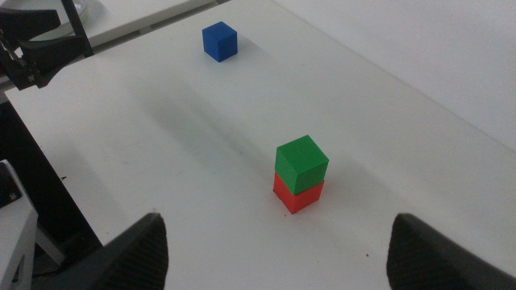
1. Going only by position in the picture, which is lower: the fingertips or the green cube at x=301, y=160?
the fingertips
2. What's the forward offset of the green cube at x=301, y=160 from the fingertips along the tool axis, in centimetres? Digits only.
33.4
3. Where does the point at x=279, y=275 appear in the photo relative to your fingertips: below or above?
below
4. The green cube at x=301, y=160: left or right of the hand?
right
